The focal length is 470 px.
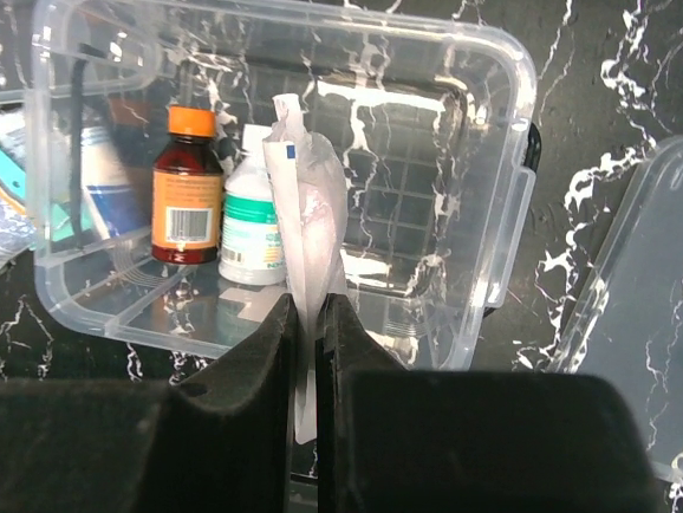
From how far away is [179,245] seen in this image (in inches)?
11.62

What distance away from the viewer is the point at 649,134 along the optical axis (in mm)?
291

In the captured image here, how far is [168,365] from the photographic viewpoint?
371 mm

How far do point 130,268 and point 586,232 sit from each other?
0.29 meters

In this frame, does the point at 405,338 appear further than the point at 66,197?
Yes

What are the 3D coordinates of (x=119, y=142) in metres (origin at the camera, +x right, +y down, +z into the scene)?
(-0.126, -0.065, 0.261)

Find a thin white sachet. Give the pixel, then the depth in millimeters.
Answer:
[307,188], 135 millimeters

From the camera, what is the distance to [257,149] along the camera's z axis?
0.925 ft

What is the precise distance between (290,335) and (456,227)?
204mm

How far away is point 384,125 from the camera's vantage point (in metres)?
0.31

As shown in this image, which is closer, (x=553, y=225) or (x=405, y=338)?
(x=405, y=338)

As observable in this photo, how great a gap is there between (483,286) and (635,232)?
0.17 m

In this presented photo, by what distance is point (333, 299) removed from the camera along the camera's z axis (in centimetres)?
13.6

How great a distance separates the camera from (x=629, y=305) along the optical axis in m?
0.32

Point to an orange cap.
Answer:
(192,122)

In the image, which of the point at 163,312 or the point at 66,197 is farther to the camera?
the point at 163,312

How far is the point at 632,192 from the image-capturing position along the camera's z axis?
297 mm

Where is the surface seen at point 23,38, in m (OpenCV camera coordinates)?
(-0.224, -0.153, 0.318)

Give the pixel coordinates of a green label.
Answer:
[251,228]

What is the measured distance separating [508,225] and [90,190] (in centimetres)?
20.6
